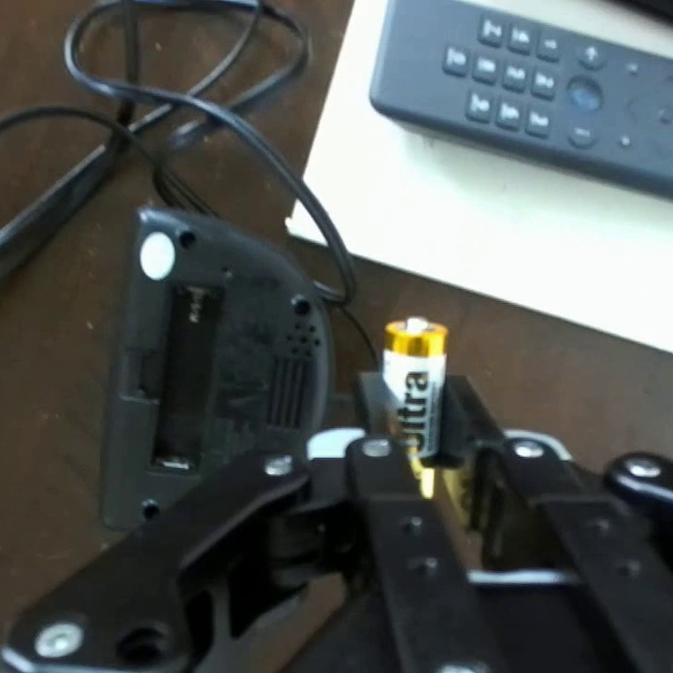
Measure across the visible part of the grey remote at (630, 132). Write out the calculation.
True size ≈ 4.3 cm
Endpoints: (616, 182), (652, 55)
Size in pixels = √((652 − 616)² + (182 − 55)²) = 132 px
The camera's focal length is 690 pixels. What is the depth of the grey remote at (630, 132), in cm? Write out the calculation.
Distance = focal length × true size ÷ size in pixels = 690 × 4.3 ÷ 132 = 22.5 cm
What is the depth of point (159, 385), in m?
0.210
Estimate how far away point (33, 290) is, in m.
0.249
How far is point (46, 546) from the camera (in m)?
0.256
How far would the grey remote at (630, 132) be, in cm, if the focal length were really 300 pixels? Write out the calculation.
Distance = focal length × true size ÷ size in pixels = 300 × 4.3 ÷ 132 = 9.8 cm
